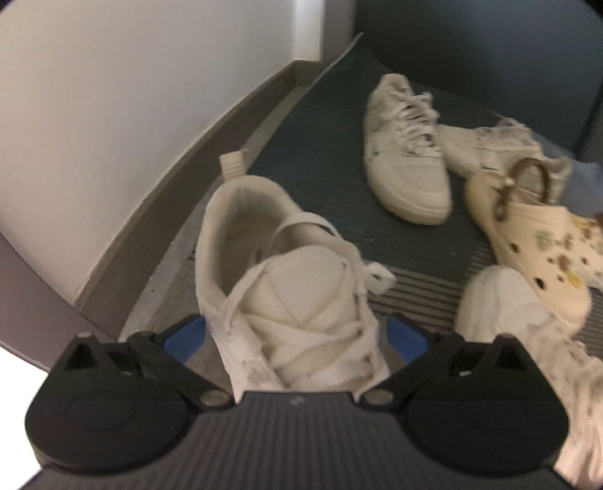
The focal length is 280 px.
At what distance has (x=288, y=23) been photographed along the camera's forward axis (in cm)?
46.0

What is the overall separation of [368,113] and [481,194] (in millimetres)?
209

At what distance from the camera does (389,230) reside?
1.040ft

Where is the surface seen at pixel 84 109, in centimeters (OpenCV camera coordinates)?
(-16.3, -10.5, 14.3)

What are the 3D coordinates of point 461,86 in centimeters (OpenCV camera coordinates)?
(47.8, -48.9, 63.6)

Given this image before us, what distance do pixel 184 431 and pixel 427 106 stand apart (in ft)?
1.352

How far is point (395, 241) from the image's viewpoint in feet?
1.008

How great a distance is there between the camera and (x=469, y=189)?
338 millimetres

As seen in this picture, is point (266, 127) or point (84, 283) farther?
point (266, 127)

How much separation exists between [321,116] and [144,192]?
34.9 cm

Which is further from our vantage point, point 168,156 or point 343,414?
point 168,156

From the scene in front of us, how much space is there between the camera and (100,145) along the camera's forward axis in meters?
0.174

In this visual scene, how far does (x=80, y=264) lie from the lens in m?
0.178

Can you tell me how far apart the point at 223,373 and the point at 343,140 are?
1.235 ft

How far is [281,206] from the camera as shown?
0.632 ft

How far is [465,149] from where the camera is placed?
14.81 inches

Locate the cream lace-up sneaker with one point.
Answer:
[286,287]

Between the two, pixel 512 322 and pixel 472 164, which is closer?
pixel 512 322
